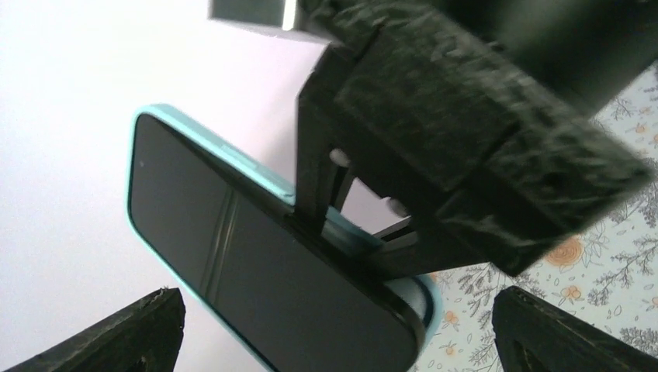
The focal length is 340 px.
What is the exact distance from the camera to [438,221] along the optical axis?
0.065m

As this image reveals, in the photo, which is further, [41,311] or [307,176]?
[41,311]

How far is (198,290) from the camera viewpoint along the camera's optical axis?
153mm

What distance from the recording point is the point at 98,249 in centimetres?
33.3

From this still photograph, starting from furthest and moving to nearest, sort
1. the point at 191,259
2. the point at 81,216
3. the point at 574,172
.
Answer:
the point at 81,216
the point at 191,259
the point at 574,172

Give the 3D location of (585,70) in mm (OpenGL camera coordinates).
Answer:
(50, 23, -65)

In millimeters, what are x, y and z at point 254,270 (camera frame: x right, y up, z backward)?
(-30, -33, -130)

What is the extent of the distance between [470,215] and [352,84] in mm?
31

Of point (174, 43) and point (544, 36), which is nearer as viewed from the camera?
point (544, 36)

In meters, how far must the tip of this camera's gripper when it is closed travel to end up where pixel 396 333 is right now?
0.023

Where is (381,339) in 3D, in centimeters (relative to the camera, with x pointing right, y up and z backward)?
(1.6, -4.9, -10.6)

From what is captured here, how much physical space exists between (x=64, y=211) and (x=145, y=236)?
0.740 ft

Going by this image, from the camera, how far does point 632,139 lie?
40.9cm

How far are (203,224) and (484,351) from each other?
1.232ft

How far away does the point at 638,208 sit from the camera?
361 mm

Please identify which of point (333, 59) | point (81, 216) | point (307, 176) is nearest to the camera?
point (333, 59)

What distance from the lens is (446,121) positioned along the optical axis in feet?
0.174

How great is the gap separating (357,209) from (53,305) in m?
0.346

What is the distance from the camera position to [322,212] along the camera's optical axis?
112 millimetres

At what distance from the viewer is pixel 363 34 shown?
0.180ft

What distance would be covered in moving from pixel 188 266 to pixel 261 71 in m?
0.258

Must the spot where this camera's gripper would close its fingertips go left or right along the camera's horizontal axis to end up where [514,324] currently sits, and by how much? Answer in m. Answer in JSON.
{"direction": "right", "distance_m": 0.044}

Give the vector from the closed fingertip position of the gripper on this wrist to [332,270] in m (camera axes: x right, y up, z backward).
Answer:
(-0.001, 0.007, -0.013)

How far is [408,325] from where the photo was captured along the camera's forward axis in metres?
0.101

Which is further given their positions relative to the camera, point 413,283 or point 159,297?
point 413,283

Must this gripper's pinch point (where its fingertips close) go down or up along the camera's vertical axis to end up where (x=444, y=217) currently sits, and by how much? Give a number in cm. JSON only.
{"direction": "up", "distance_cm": 2.8}

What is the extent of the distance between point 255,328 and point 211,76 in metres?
0.280
